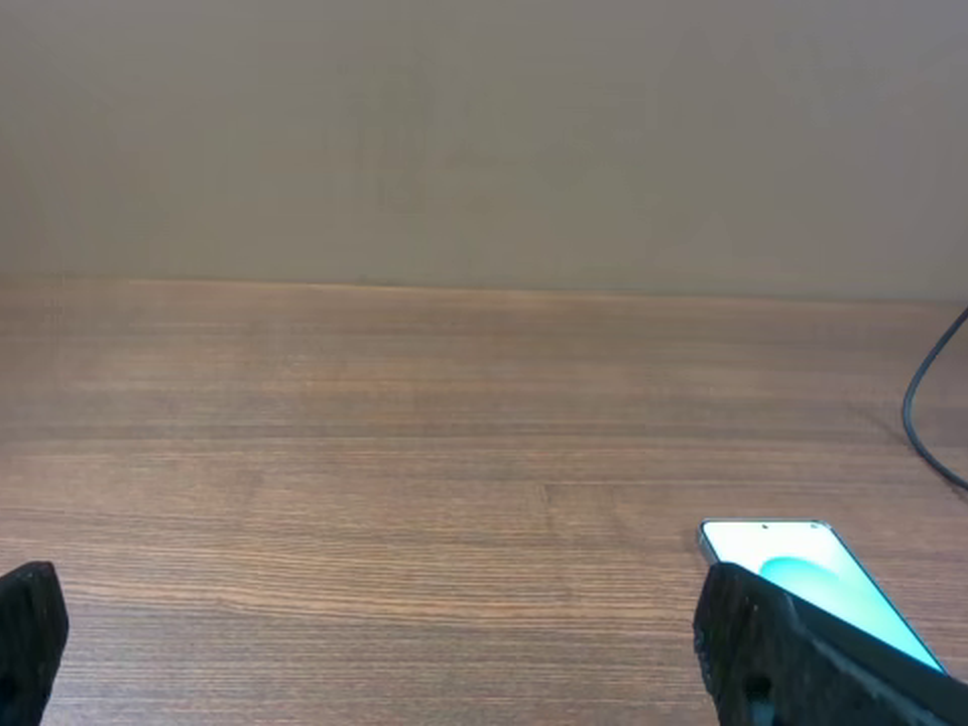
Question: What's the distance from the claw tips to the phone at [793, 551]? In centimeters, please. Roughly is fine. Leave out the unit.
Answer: 32

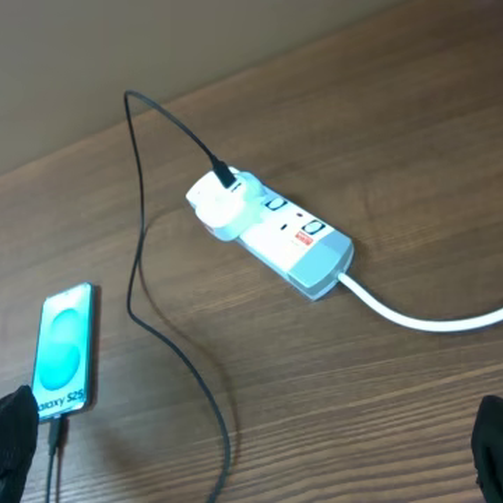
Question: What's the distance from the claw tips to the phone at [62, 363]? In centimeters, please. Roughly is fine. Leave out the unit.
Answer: 43

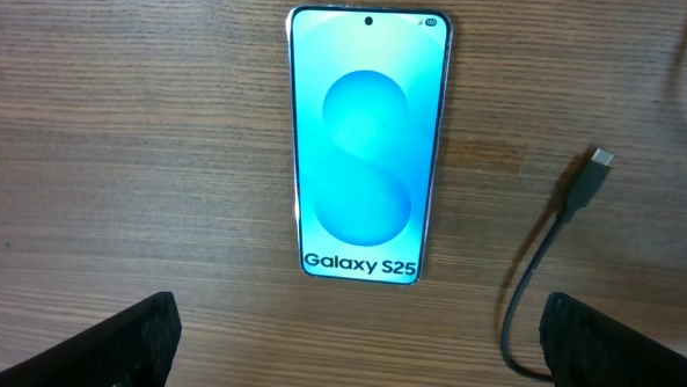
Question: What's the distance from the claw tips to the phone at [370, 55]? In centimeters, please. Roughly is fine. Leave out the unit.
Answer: 11

